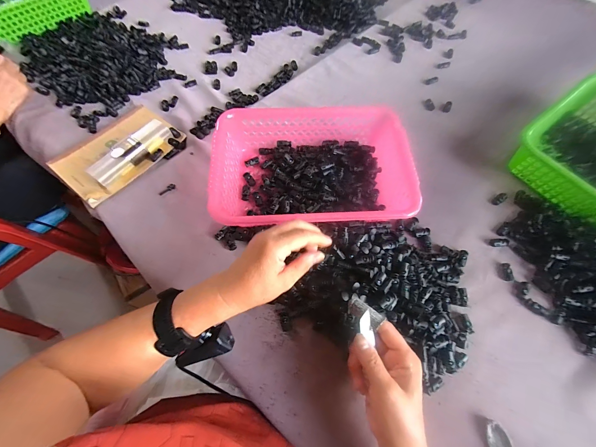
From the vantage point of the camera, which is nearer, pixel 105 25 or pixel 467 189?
pixel 467 189

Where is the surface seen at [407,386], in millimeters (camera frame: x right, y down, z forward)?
(112, 167, 267)

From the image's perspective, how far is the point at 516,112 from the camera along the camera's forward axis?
1.895ft

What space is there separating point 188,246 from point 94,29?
25.53 inches

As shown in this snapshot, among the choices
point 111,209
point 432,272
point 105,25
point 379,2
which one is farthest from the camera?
point 379,2

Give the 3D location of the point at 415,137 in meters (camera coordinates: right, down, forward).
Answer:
(0.247, -0.181, 0.544)

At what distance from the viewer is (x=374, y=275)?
364mm

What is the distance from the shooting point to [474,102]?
581mm

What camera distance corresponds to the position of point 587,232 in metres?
0.416

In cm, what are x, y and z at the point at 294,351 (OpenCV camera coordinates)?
(-0.5, 17.4, 35.3)

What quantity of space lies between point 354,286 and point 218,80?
0.565 metres

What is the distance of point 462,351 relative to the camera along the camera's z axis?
362 millimetres

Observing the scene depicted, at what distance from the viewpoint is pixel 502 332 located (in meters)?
0.380

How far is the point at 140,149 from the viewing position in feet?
1.564

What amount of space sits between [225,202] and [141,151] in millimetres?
220

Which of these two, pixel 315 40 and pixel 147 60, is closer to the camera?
pixel 147 60

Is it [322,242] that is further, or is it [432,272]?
[432,272]

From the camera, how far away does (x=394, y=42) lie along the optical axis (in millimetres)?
672

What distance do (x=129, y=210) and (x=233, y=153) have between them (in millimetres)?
199

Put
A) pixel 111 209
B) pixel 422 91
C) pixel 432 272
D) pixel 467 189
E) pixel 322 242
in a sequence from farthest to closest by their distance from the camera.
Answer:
pixel 422 91 > pixel 467 189 > pixel 111 209 > pixel 432 272 > pixel 322 242

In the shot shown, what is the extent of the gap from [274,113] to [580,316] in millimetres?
566

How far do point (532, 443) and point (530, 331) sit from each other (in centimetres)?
13.9

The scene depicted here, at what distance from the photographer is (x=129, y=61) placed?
0.600m
